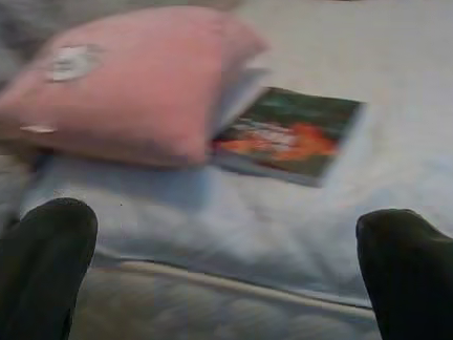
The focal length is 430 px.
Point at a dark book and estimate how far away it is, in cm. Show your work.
Location: (290, 134)
Edge pixels: (225, 125), (344, 145)
Size in pixels = sqrt((344 - 225)**2 + (145 - 125)**2) = 121 px
Physical size ~ 14.5 cm
Depth = focal length * physical size / size in pixels = 430 * 14.5 / 121 = 51.5 cm
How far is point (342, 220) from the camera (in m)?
0.417
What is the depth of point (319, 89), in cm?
65.5
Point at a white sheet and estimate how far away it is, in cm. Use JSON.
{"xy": [440, 136], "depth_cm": 49.2}
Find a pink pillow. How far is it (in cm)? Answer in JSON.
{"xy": [127, 81], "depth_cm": 46.6}
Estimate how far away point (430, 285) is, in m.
0.072
